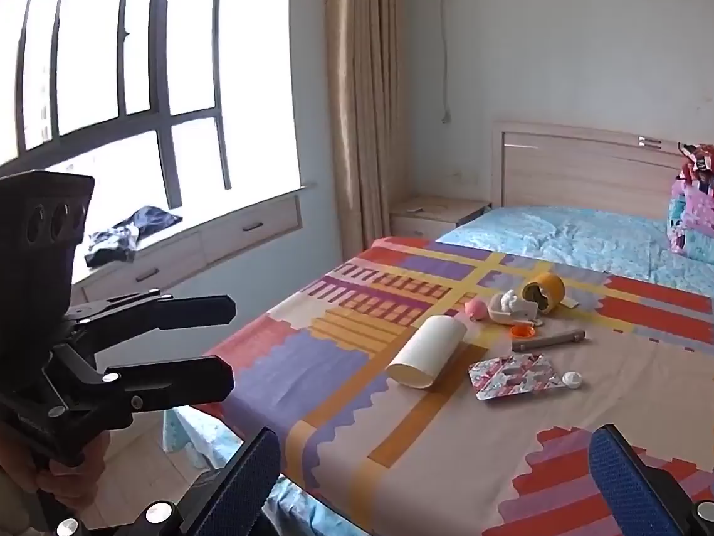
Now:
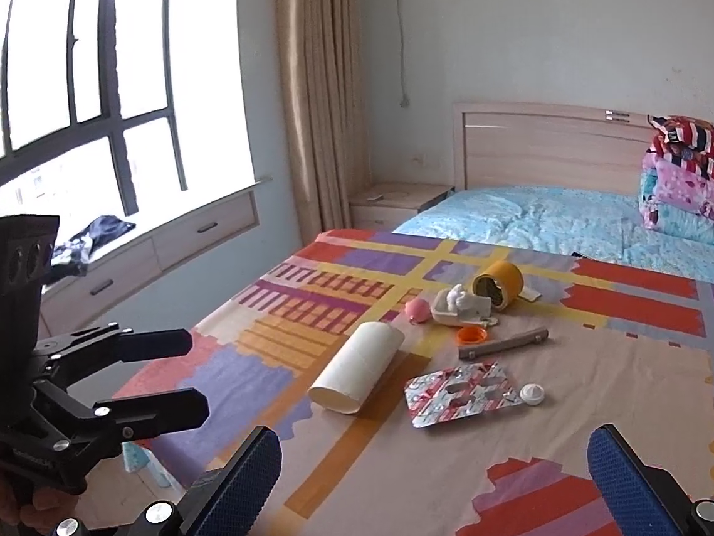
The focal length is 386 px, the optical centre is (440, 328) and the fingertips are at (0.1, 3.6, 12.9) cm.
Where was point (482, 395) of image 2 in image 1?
[532, 377]
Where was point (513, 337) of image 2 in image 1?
[556, 336]
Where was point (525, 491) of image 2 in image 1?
[566, 451]
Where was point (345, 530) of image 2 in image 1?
[420, 478]
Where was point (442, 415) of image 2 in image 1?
[500, 391]
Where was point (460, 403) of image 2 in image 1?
[514, 383]
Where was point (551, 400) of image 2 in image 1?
[586, 385]
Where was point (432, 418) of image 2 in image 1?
[492, 393]
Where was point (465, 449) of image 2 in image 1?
[518, 418]
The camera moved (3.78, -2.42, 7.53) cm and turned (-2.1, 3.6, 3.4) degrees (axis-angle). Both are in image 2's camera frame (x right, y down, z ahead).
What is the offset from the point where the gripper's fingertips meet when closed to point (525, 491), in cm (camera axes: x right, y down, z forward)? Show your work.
In image 1: (566, 451)
Lens distortion: large, but it mostly cancels out here
Corrected for the turn = (566, 451) rotated by (2.1, -3.6, -3.4) degrees = (545, 427)
Shift in y = 427 - 491 = -64 px
Pixels from centre = 427 - 328 = 99 px
Depth = (focal length × move down - pixels from centre × move ahead) / shift = (386 × (-2.42) - 99 × 7.53) / (-64) = (-934.12 - 745.47) / (-64) = -1679.59 / (-64) = 26.2 cm
Right of the camera ≈ 6.2 cm
Down from the camera ≈ 12.1 cm
From the fingertips = (right, down, depth) - fingertips = (6.2, 12.1, 26.2) - (0.1, 3.6, 12.9) = (6.1, 8.5, 13.3) cm
Between the fingers? no
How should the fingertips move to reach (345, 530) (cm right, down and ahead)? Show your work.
In image 1: (420, 478)
Lens distortion: too large to triangulate
Estimated depth ≈ 23.5 cm
Right of the camera ≈ -6.6 cm
Down from the camera ≈ 14.0 cm
From the fingertips = (right, down, depth) - fingertips = (-6.6, 14.0, 23.5) - (0.1, 3.6, 12.9) = (-6.7, 10.4, 10.6) cm
Between the fingers? no
